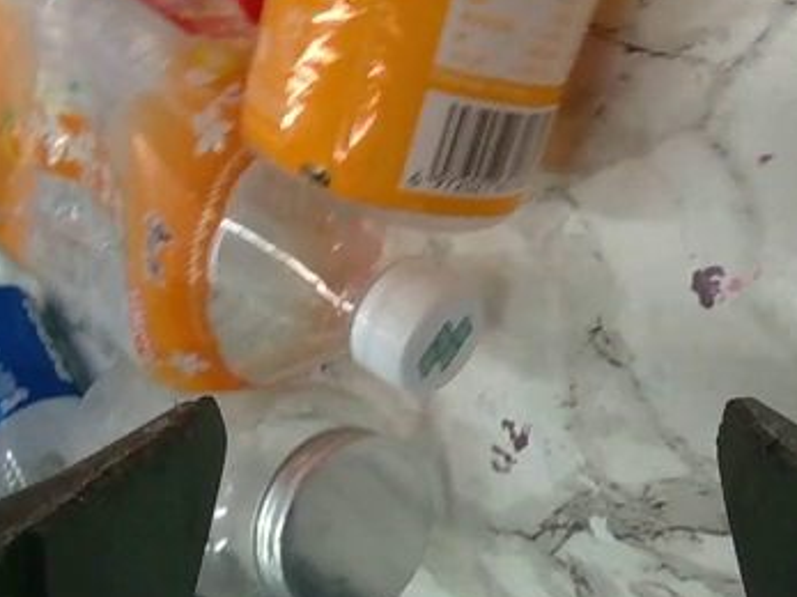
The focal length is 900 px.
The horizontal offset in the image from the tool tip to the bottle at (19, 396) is 23.4 cm left.
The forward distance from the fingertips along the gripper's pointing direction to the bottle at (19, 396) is 17.3 cm.
